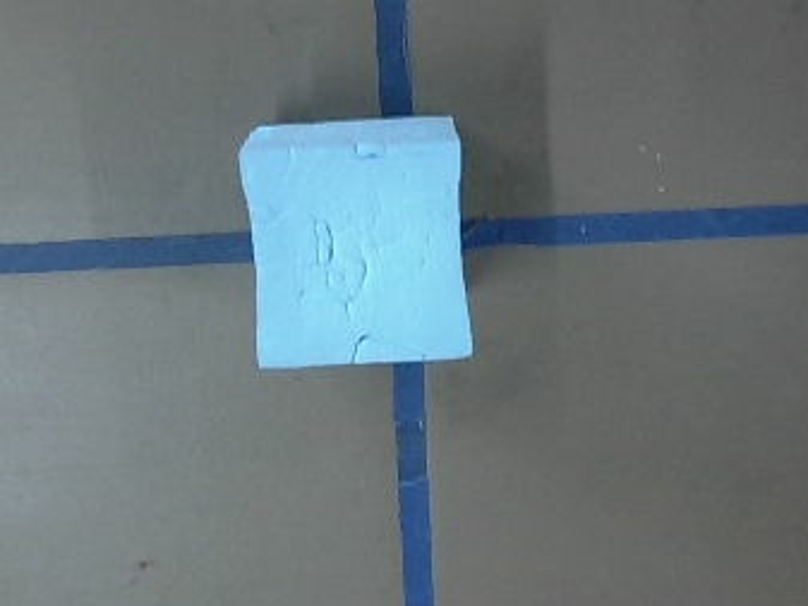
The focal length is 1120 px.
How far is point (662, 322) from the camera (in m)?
0.365
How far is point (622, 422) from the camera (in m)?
0.373
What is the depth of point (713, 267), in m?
0.362
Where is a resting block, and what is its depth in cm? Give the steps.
Pixel: (351, 200)
Edge pixels: (255, 249), (458, 236)
Apparent size = sqrt((458 - 255)**2 + (249 - 236)**2) = 203 px
True size ~ 5.4 cm
Distance = focal length * true size / apparent size = 1120 * 5.4 / 203 = 29.8 cm
